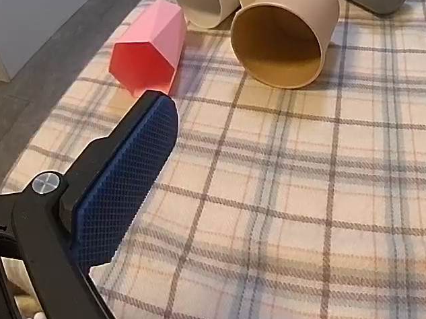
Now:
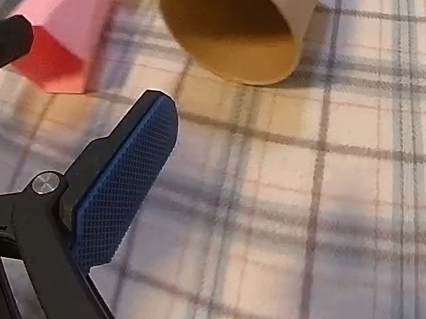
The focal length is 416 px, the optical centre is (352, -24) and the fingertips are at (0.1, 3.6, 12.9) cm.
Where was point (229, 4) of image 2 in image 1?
[279, 35]
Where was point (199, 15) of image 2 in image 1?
[257, 44]
